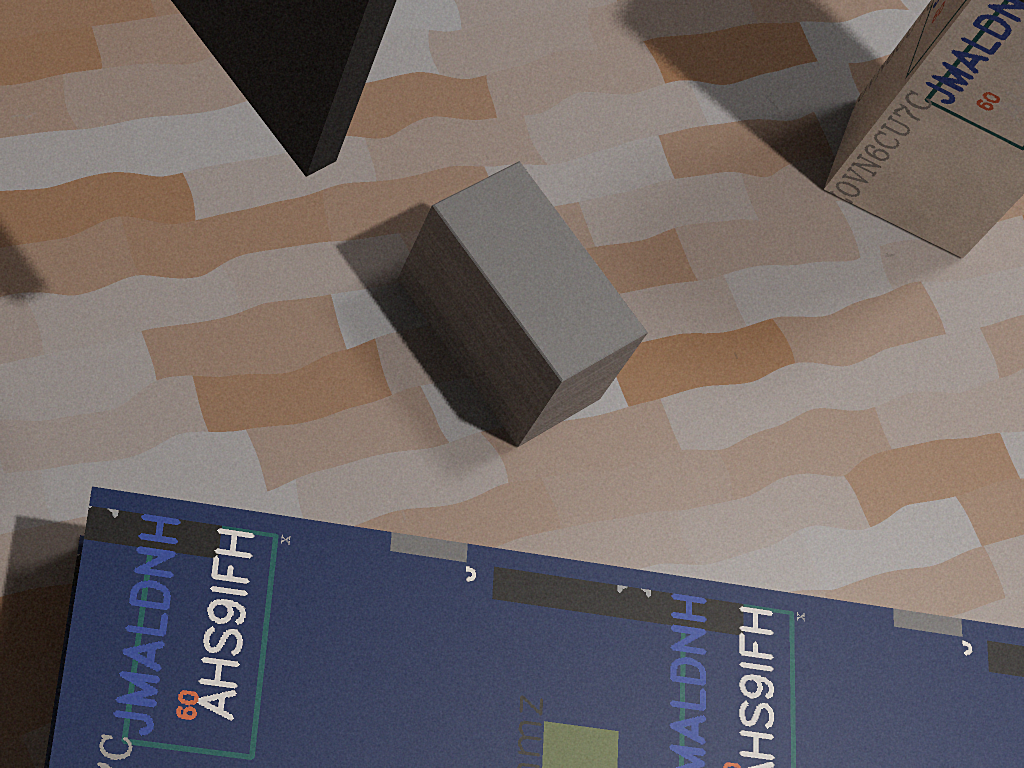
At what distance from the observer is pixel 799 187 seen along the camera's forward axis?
61.3 cm

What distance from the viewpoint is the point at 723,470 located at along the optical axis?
56.5 centimetres

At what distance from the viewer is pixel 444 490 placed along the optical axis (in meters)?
0.540

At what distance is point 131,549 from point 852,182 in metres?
0.246

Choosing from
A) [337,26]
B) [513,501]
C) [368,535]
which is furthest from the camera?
[513,501]

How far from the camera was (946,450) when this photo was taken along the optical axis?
587 millimetres

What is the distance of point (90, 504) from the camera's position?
1.572ft

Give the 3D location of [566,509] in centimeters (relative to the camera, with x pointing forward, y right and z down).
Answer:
(54.7, 1.4, 3.3)

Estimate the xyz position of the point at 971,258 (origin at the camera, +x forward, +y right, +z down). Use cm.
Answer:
(61.9, 13.6, -3.7)

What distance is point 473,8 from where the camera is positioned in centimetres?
61.0

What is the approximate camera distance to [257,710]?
0.469 meters

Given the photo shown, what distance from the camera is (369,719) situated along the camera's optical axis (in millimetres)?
475

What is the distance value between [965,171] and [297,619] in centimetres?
23.4

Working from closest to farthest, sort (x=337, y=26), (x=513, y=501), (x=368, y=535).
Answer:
(x=337, y=26), (x=368, y=535), (x=513, y=501)

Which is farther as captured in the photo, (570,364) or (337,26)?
(570,364)

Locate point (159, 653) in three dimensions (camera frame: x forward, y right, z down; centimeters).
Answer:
(46.8, -7.9, 6.0)

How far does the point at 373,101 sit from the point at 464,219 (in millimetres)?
74

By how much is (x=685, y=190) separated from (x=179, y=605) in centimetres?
20.7

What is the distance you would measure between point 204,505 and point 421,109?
0.506 ft

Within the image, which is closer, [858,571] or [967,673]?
[967,673]

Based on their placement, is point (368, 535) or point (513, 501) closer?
point (368, 535)

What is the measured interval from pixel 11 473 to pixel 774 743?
195 mm

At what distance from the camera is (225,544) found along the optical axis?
0.484 m
